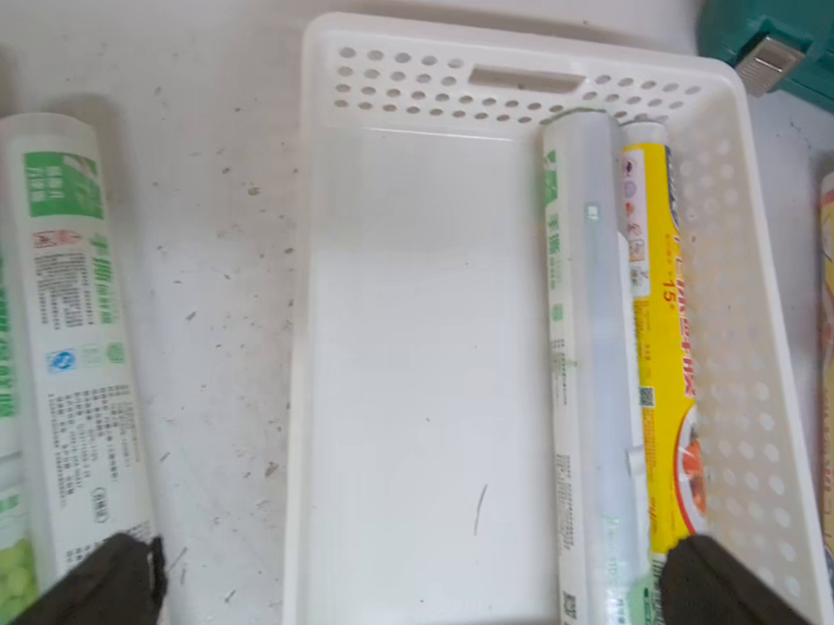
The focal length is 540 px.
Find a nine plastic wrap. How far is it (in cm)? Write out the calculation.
Location: (592, 360)
Edge pixels: (552, 413), (639, 408)
Size in pixels = √((639 − 552)² + (413 − 408)²) = 87 px
Real size ≈ 4.6 cm
Distance from the camera = focal length × real size ÷ size in pixels = 540 × 4.6 ÷ 87 = 28.6 cm
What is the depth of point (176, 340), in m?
0.296
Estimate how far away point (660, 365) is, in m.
0.312
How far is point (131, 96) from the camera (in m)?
0.323
